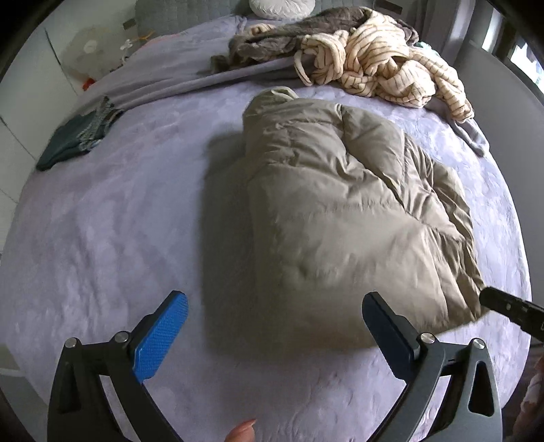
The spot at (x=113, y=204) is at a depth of 32.8 centimetres.
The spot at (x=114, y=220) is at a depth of 31.6 centimetres.
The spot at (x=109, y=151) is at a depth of 39.3 centimetres.
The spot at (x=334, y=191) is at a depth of 19.3 centimetres.
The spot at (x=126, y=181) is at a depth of 34.8 centimetres.
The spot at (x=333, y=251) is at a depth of 17.3 centimetres.
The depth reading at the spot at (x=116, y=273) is 27.9 centimetres.
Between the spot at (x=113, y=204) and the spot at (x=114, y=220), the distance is 3.8 centimetres.
